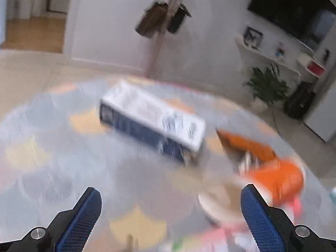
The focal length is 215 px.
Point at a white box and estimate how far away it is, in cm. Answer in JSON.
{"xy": [151, 119], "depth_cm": 25.8}
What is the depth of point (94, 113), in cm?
27.9
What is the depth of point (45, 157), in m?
0.207
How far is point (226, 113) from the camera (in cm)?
39.3
